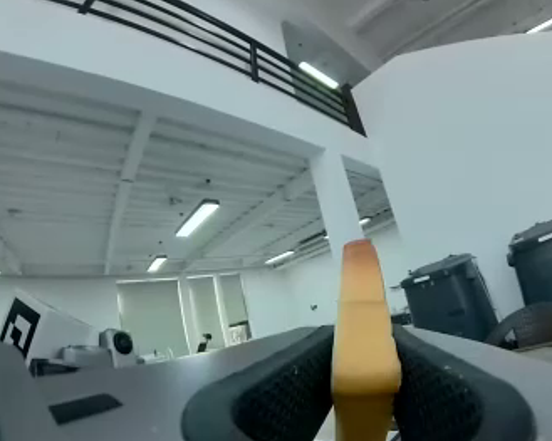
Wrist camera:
Okay, point (x=153, y=143) versus point (x=391, y=213): which one's closer to the camera? Tell me briefly. Answer: Going with point (x=153, y=143).
What's the depth to point (x=297, y=267)? Report lengths in m. Tell me briefly. Answer: Estimated at 7.24m.
In this image, is point (x=551, y=52) over 0.5m away from the camera? (Y/N) Answer: Y
Does point (x=492, y=255) or point (x=361, y=195) sit farther from the camera? Tell me briefly. Answer: Point (x=361, y=195), by depth.
distance camera point (x=336, y=101)
Report lengths in m. Tell me briefly. Answer: The depth is 3.11m.
I'd like to know the distance between point (x=391, y=213) and point (x=361, y=195). Report lengths in m. Tell me briefly. Answer: 1.17m
